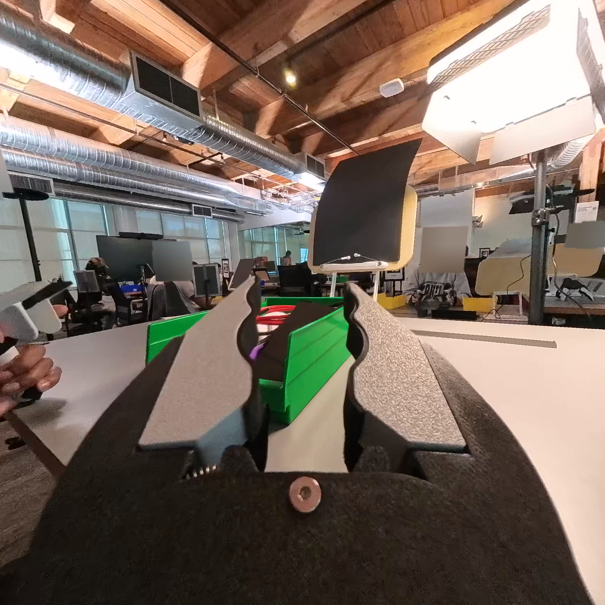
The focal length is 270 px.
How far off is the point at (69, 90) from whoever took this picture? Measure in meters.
2.35
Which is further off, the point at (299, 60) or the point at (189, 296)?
point at (299, 60)
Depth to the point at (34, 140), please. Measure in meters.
3.64
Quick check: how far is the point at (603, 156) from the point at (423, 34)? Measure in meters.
4.19
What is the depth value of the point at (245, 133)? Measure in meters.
3.55
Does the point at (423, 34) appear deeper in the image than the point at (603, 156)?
no
